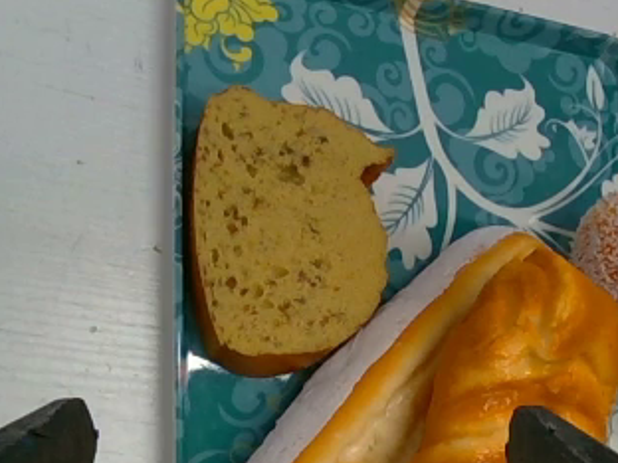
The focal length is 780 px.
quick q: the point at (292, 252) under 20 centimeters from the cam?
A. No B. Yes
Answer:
A
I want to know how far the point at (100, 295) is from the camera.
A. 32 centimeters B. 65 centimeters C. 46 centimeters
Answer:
A
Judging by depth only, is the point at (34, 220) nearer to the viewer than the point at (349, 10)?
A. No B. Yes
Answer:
B
